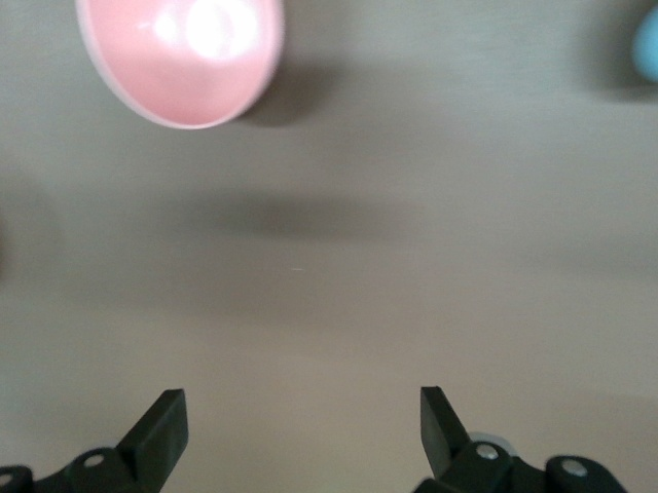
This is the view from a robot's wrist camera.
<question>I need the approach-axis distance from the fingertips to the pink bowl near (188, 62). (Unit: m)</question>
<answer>0.170 meters more.</answer>
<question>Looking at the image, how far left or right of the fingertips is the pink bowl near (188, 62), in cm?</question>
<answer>10.0 centimeters to the left, roughly.</answer>
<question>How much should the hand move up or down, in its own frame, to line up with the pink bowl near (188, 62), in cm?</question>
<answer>It's 18.8 centimeters up in the gripper's frame.</answer>
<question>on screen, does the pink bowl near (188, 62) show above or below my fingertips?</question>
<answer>In the photo, the pink bowl near (188, 62) is above the fingertips.</answer>
